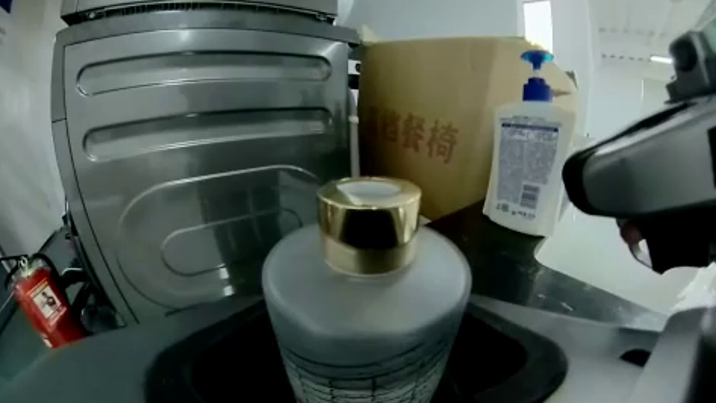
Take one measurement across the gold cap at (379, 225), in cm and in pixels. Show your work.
True size: about 3.5 cm
Edge pixels: (320, 225), (417, 225)
Size in pixels = 417 - 320 = 97 px
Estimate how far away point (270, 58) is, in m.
0.327
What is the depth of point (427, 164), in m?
0.534
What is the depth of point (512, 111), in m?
0.210
